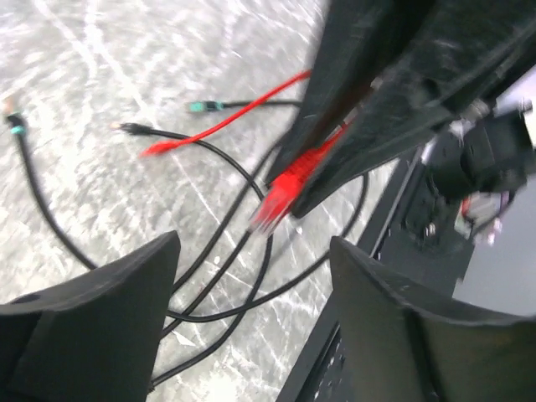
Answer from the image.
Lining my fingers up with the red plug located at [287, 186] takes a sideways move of 0.015 m right.
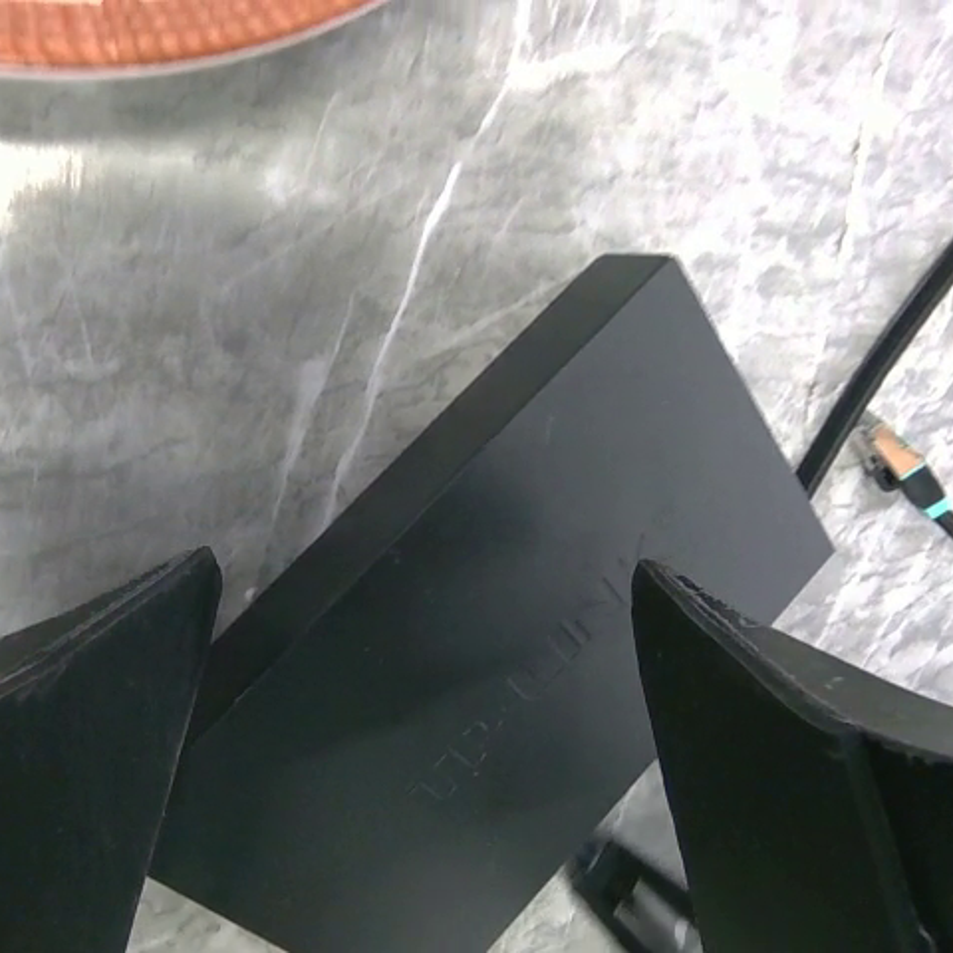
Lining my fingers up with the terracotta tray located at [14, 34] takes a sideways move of 0.048 m left.
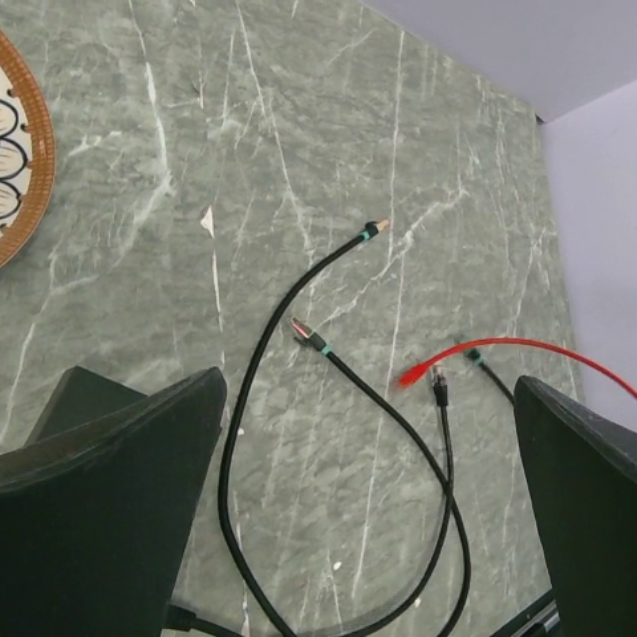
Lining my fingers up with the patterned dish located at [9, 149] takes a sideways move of 0.212 m left.
